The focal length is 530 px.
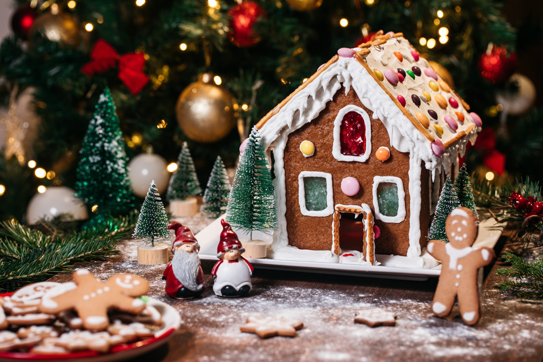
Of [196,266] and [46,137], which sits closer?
[196,266]

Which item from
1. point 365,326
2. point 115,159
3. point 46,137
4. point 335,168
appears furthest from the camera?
point 46,137

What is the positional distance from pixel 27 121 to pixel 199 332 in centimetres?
207

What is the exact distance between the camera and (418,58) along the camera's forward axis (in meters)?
2.07

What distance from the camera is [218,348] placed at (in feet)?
3.82

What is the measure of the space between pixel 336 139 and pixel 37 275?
100 centimetres

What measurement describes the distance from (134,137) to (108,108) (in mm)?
600

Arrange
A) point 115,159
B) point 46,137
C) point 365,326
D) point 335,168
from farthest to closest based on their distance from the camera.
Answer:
point 46,137, point 115,159, point 335,168, point 365,326

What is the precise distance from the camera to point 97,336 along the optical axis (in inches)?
42.1

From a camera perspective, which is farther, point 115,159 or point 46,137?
point 46,137

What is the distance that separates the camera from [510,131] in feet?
12.3

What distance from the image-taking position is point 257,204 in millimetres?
1696

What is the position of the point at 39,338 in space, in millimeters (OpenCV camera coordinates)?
(-472, 320, 1073)

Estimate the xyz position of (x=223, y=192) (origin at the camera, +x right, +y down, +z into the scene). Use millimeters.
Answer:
(-204, 49, 2234)

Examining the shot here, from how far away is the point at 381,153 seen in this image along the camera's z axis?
163 centimetres

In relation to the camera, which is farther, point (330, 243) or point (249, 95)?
point (249, 95)

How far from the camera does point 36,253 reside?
66.4 inches

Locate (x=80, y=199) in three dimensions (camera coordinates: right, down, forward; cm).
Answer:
(-85, 8, 235)

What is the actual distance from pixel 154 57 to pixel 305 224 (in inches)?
51.4

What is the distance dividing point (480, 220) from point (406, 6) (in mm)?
1083

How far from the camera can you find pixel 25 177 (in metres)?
2.91

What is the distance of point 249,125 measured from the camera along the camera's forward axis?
2.55 meters

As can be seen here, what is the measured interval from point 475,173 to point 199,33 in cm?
154
